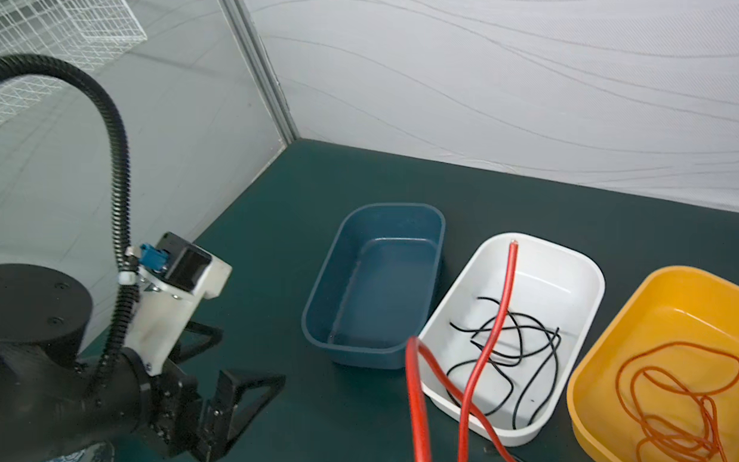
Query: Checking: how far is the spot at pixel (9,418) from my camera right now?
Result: 0.239m
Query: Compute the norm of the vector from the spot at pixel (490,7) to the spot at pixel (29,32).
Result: 0.607m
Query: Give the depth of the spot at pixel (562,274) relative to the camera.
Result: 0.504m
